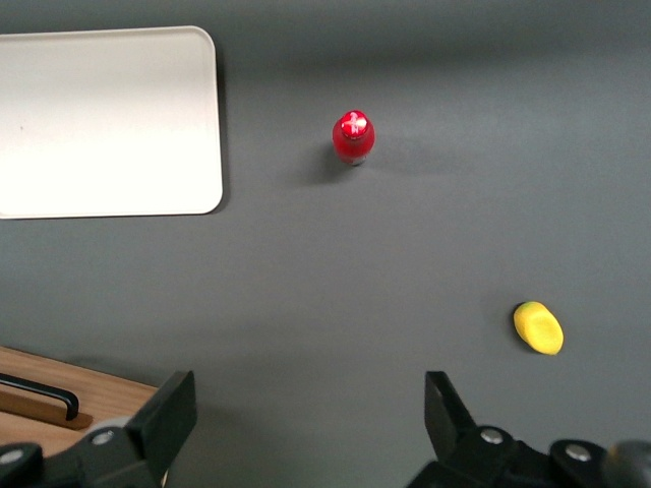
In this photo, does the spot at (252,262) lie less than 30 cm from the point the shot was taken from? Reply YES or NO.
NO
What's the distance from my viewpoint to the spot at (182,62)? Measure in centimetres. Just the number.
58
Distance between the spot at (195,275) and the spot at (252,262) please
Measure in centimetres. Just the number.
9
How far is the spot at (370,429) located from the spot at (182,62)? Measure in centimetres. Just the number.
63
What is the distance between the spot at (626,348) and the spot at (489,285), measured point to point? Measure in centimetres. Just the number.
24
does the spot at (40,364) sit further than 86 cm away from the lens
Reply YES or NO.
NO
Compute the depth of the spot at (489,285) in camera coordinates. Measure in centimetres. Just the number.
59
